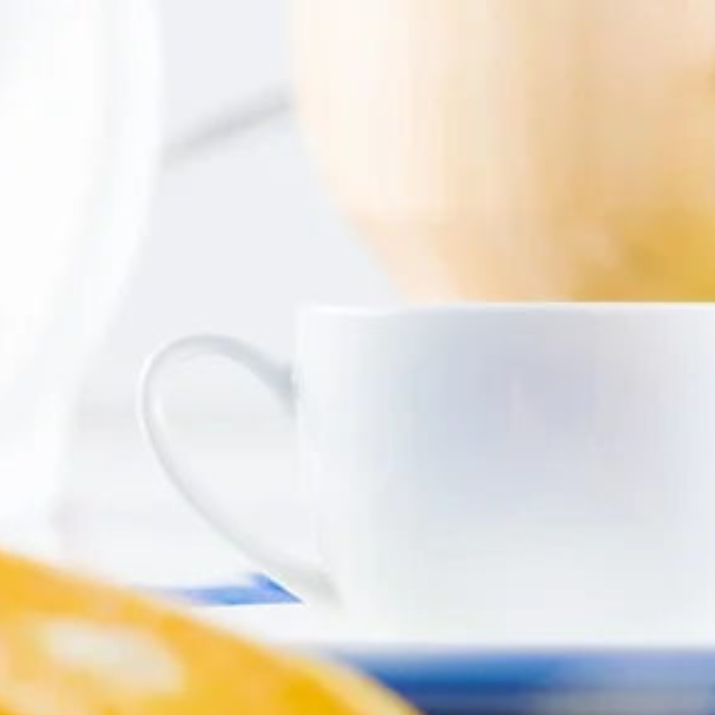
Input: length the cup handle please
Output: 52 millimeters
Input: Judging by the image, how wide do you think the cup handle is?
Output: 26 millimeters
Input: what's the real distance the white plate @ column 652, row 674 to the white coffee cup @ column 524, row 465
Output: 56 millimeters
